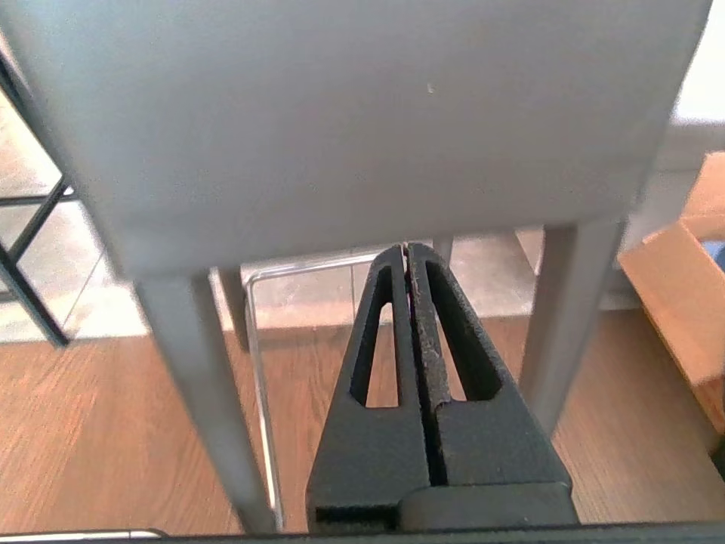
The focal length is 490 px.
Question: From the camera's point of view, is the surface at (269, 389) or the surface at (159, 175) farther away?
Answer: The surface at (269, 389)

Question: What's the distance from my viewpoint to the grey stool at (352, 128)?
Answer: Approx. 27 cm

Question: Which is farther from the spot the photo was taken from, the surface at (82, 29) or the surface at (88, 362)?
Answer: The surface at (88, 362)

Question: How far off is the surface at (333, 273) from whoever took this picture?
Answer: Approx. 112 cm

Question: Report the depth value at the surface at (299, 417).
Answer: Approx. 85 cm

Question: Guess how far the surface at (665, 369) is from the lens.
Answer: Approx. 90 cm

